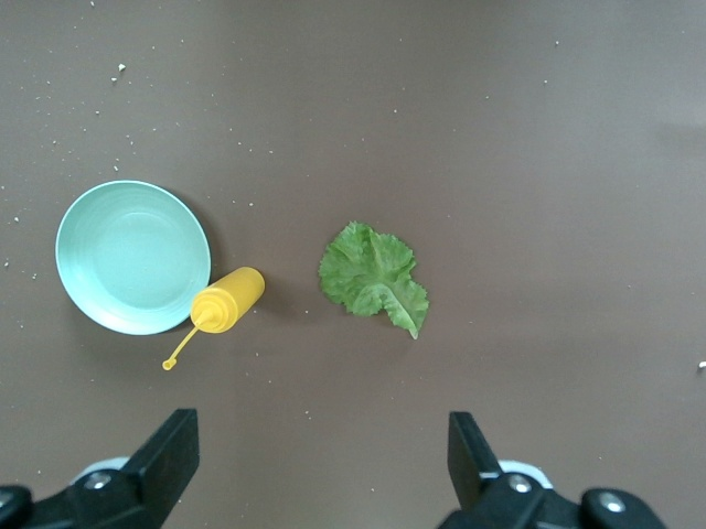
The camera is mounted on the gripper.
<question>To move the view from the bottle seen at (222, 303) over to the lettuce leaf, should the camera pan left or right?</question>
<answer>right</answer>
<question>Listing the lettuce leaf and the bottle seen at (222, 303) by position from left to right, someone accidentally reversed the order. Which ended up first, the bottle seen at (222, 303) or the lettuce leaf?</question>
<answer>the lettuce leaf</answer>
